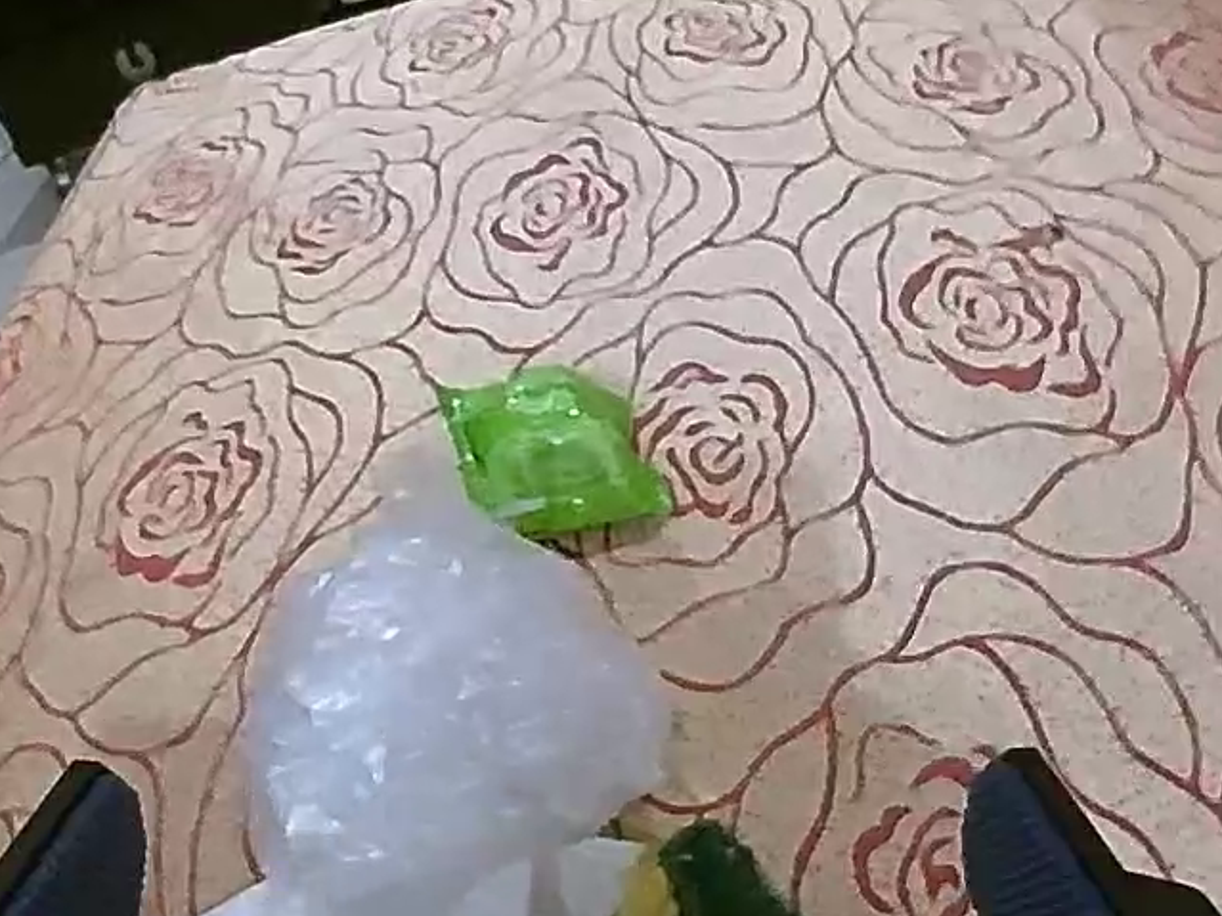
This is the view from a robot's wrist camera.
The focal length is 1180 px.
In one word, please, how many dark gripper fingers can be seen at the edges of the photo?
Two
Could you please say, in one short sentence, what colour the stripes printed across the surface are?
The surface is actually printed with roses rather than stripes, in reddish-brown lines.
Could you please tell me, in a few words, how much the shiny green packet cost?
Sorry, the photo can't show that.
I'd like to know the width of the green wrapper at [557, 454]. No need to be exact.
48 mm
